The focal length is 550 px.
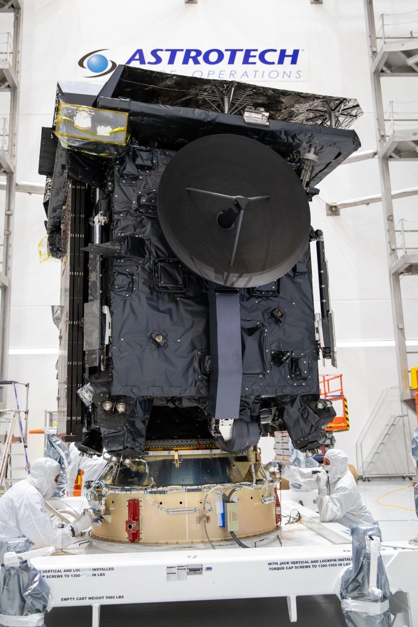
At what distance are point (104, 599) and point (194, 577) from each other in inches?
22.0

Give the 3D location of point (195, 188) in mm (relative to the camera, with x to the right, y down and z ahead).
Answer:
(-106, -1011, 4432)

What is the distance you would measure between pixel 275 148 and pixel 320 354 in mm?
2147

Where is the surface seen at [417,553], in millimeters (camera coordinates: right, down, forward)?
(1332, 1533, 3557)

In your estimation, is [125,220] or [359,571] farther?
[125,220]

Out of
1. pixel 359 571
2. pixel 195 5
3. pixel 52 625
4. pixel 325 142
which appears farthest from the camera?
pixel 195 5

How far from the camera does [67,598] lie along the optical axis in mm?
3388

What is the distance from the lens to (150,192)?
4.78m

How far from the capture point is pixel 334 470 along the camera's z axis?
22.9 feet

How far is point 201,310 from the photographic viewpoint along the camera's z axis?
477 cm

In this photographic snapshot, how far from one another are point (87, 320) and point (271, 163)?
2078mm

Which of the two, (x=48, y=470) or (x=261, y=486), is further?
(x=48, y=470)

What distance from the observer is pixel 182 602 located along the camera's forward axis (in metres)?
4.66

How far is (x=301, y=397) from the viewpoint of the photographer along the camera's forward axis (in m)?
4.97

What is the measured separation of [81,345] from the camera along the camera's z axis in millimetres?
5130

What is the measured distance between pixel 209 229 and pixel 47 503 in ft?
11.4

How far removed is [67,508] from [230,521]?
10.1 ft

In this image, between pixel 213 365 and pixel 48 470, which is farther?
pixel 48 470

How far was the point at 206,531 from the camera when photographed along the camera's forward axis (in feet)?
14.3

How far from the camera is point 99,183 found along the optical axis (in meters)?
5.11

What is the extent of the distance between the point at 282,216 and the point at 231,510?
8.10 ft

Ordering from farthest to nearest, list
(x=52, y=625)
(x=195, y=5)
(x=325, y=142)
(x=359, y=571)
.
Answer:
1. (x=195, y=5)
2. (x=325, y=142)
3. (x=52, y=625)
4. (x=359, y=571)

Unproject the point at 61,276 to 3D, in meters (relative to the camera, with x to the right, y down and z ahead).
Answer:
(-1.65, -0.42, 6.17)
